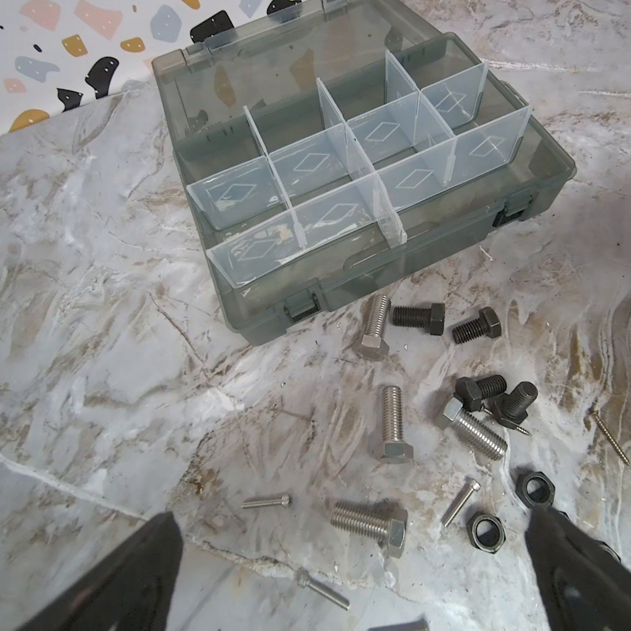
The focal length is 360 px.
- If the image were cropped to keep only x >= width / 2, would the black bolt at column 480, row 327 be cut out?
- No.
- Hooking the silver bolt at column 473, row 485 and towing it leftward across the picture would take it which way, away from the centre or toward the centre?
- Toward the centre.
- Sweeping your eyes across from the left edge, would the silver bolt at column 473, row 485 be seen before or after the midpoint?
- After.
